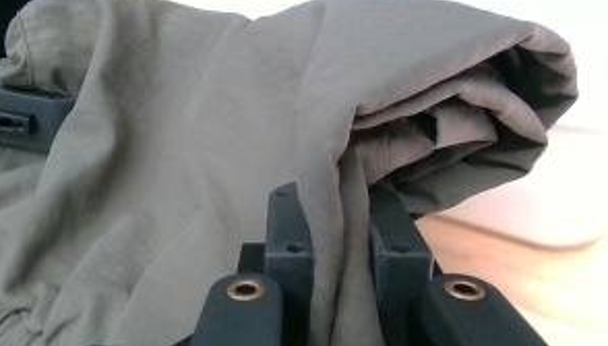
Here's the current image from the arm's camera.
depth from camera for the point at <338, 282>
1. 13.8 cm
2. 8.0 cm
2
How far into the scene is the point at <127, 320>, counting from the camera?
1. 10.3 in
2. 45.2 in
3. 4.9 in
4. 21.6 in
3
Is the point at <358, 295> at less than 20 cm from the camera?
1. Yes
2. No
1
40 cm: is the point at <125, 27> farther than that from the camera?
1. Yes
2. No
2
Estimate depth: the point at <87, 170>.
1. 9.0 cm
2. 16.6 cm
2
